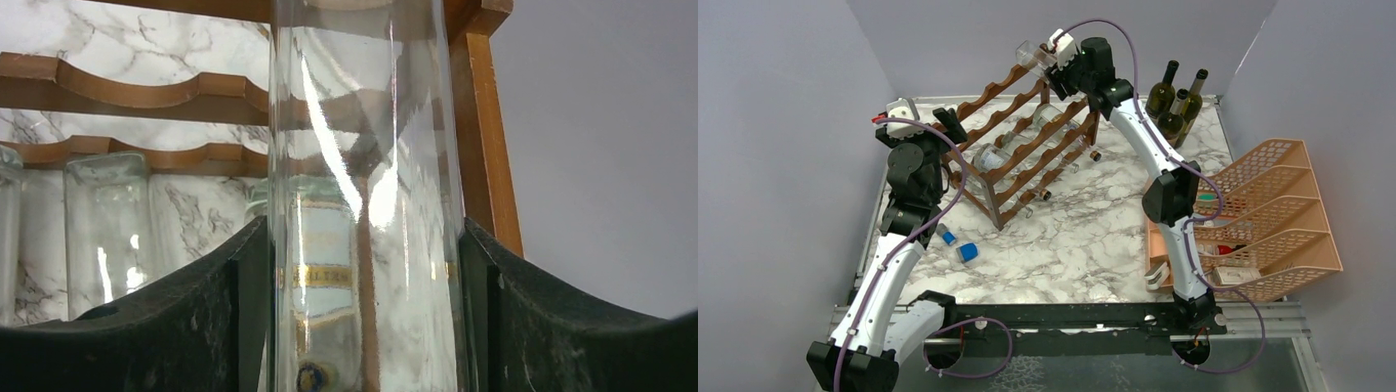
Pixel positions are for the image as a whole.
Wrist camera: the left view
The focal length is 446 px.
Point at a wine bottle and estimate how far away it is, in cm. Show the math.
Position in the image: (363, 75)
Endpoints: (269, 168), (458, 164)
Size in the image = √((458 - 269)² + (168 - 164)²) = 189 px
True size ≈ 5.8 cm
Distance = focal length × true size / size in the image = 446 × 5.8 / 189 = 13.7 cm
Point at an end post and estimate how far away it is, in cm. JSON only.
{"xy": [486, 106], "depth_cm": 19.0}
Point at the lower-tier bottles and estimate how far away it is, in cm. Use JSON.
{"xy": [102, 218], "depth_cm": 34.2}
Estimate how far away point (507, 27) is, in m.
0.297
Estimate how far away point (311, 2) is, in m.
0.144
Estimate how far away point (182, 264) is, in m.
0.357
